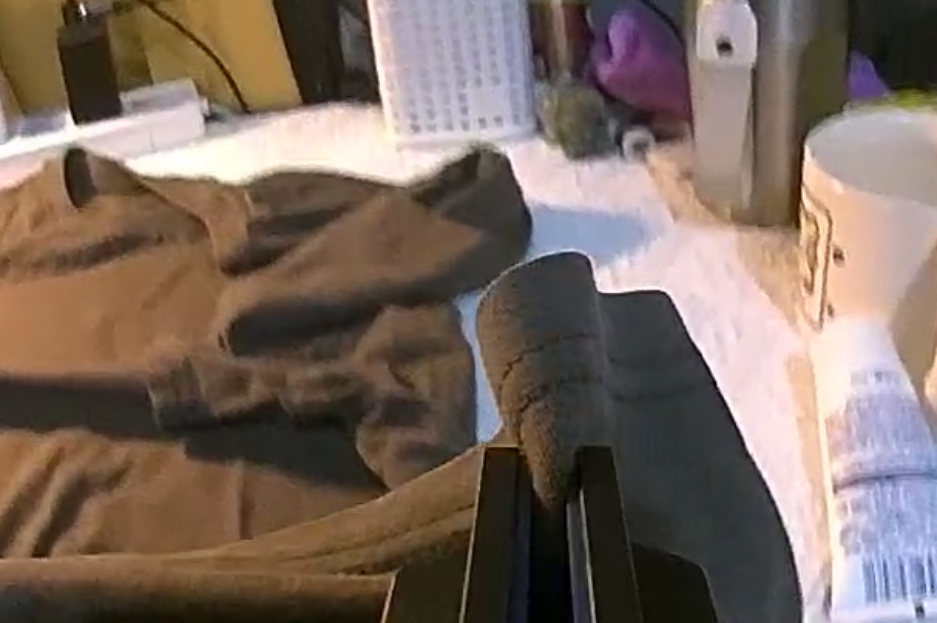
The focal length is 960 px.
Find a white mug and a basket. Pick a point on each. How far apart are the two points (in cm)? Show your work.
White mug: at (871, 208), depth ~ 32.2 cm
Basket: at (451, 42), depth ~ 55.9 cm
Difference in the image plane ~ 19.9 cm
Depth difference = 55.9 - 32.2 = 23.7 cm
Distance = sqrt(difference in the image plane**2 + depth difference**2) = sqrt(19.9**2 + 23.7**2) = 30.9 cm
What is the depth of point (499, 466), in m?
0.11
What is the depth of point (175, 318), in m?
0.42
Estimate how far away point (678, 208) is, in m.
0.49
